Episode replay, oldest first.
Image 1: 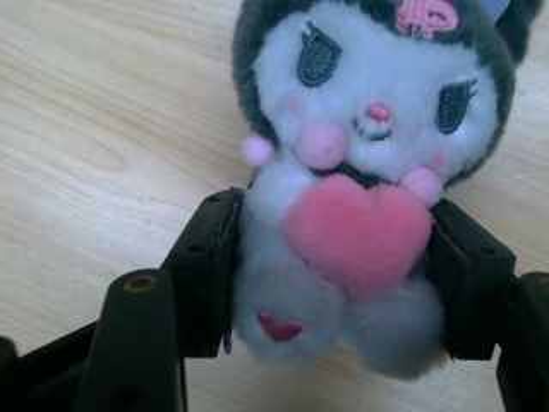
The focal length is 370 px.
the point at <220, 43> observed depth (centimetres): 13.4
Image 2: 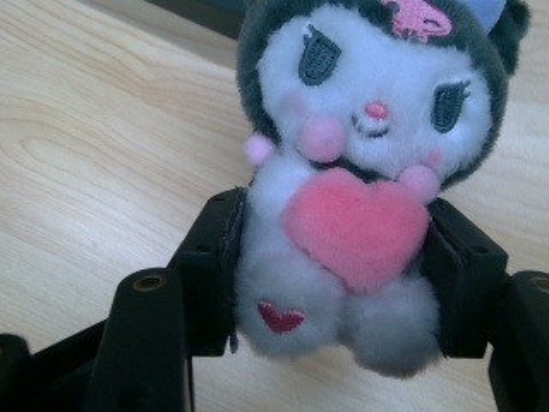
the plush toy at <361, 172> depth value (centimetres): 7.6
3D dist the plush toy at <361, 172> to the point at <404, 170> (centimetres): 0.9
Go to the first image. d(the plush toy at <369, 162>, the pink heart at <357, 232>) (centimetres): 1.5
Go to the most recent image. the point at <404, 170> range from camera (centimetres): 7.5
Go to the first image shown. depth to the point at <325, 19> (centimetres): 7.1
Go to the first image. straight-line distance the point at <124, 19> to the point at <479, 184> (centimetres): 14.0
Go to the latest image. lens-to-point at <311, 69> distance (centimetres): 7.0
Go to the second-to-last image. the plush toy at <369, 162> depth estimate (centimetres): 7.6
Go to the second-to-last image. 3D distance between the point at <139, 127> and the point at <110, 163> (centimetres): 1.7
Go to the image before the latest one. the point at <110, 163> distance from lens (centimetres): 14.2
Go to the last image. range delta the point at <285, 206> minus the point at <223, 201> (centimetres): -2.0
